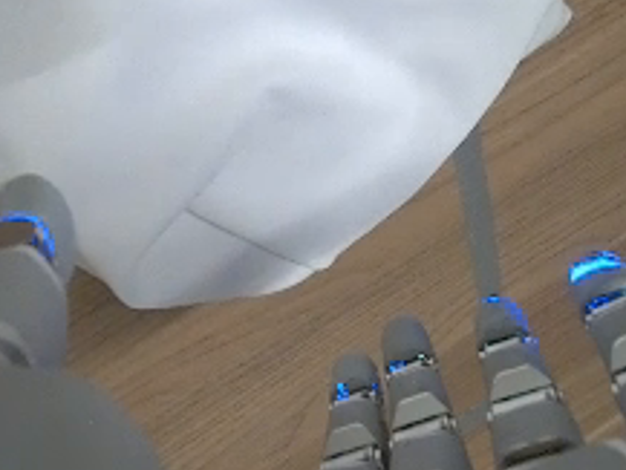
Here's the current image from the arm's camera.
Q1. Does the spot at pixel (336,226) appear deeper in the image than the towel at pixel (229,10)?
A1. Yep.

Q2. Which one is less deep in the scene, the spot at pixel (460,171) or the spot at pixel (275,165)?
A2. The spot at pixel (275,165).

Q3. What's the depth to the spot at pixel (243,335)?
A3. About 0.352 meters.

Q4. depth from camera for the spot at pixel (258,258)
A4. About 0.308 meters.

